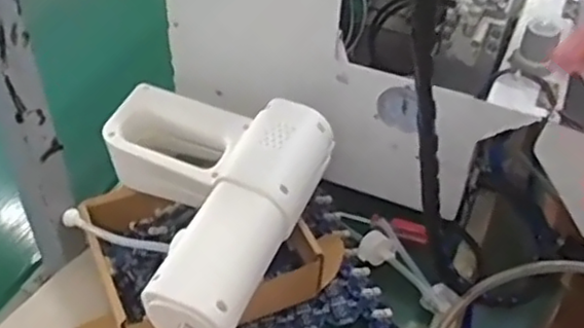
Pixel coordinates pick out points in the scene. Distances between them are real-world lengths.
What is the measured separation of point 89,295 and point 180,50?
0.791ft

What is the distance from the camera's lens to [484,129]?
54.9 centimetres

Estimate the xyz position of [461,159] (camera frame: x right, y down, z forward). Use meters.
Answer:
(0.147, -0.004, 0.581)

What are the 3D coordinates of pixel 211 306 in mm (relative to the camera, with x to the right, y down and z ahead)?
(-52, 93, 430)

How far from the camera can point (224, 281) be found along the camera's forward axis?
446mm

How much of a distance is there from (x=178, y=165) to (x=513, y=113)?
0.269 m

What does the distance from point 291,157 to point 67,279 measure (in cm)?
21.5

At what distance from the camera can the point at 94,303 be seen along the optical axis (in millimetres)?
542

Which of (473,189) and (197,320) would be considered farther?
(473,189)

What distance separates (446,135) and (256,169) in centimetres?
17.3

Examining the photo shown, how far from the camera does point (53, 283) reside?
0.547 m

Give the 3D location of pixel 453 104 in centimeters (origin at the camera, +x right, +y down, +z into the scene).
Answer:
(13.2, -4.9, 54.5)

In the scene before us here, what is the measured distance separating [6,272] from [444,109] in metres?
0.748

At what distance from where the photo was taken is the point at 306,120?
544 mm

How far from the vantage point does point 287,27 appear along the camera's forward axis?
56.8cm

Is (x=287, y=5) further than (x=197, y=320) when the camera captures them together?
Yes

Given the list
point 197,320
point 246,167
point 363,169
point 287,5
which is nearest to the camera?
point 197,320

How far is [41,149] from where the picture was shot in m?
0.496

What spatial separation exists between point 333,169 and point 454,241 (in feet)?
0.432

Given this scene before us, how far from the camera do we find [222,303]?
436 mm

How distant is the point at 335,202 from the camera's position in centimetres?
63.7

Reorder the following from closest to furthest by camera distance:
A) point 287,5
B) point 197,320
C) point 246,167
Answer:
point 197,320, point 246,167, point 287,5

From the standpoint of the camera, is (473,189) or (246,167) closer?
(246,167)
